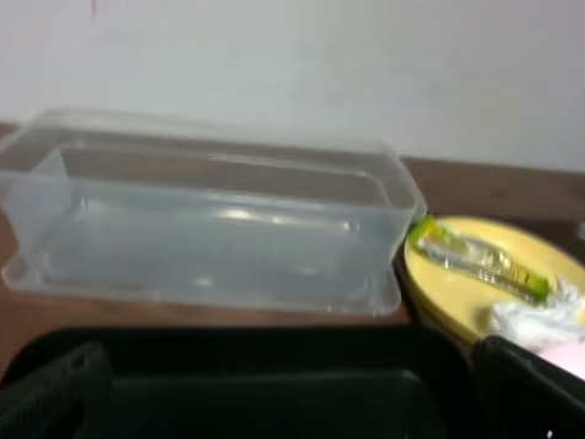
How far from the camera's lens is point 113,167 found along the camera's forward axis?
39.1cm

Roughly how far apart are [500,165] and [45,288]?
2.155 feet

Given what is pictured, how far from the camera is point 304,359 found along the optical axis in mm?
273

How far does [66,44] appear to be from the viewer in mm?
509

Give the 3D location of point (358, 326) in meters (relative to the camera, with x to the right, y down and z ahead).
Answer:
(0.045, 0.073, 0.270)

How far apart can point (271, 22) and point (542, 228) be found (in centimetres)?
42.9

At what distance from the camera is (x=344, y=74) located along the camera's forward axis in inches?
21.87

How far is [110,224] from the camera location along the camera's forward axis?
0.928ft

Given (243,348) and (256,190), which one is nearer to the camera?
(243,348)

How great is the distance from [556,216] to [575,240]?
59mm

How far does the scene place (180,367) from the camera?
25.8cm

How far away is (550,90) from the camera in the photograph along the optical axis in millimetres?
594

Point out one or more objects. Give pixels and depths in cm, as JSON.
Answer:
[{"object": "tub", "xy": [200, 209], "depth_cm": 27.2}]

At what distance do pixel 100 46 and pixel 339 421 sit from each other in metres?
0.524

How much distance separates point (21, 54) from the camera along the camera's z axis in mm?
511

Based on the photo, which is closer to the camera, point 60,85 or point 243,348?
point 243,348

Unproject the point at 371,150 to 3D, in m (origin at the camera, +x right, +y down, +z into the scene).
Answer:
(0.074, -0.065, 0.374)

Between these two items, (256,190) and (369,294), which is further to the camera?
(256,190)
